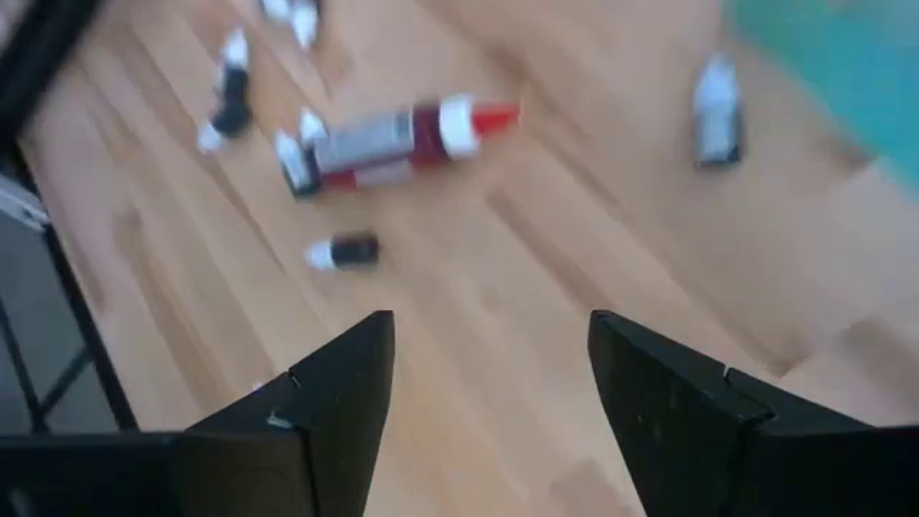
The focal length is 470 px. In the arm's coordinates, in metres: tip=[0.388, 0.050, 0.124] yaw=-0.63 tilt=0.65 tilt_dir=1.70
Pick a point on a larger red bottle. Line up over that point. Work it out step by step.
Larger red bottle: pixel (375, 152)
Where the gripper would land: (607, 320)
Gap right in the image ≈ -0.113 m
Gap up in the image ≈ 0.089 m
Image right, in the arm's axes = (cos(yaw), sin(yaw)) = (cos(-0.63), sin(-0.63)) = (0.808, -0.589)
Image up, in the arm's axes = (-sin(yaw), cos(yaw)) = (0.589, 0.808)
Move = gap right × image right + gap up × image up = -0.113 × (0.808, -0.589) + 0.089 × (0.589, 0.808) = (-0.039, 0.138) m
Target = tip + move = (0.388, 0.050) + (-0.039, 0.138) = (0.349, 0.188) m
Distance to move = √((-0.039)² + 0.138²) = 0.143 m
Lined up already (within 0.02 m)? 0.143 ≥ 0.02, so no
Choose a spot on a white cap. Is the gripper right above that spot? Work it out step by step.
White cap: pixel (457, 131)
Where the gripper would land: (607, 320)
Gap right in the image ≈ -0.067 m
Gap up in the image ≈ 0.096 m
Image right, in the arm's axes = (cos(yaw), sin(yaw)) = (cos(-0.63), sin(-0.63)) = (0.808, -0.589)
Image up, in the arm's axes = (-sin(yaw), cos(yaw)) = (0.589, 0.808)
Move = gap right × image right + gap up × image up = -0.067 × (0.808, -0.589) + 0.096 × (0.589, 0.808) = (0.002, 0.117) m
Target = tip + move = (0.388, 0.050) + (0.002, 0.117) = (0.390, 0.167) m
Distance to move = √(0.002² + 0.117²) = 0.117 m
Lined up (within 0.02 m)? 0.117 ≥ 0.02, so no
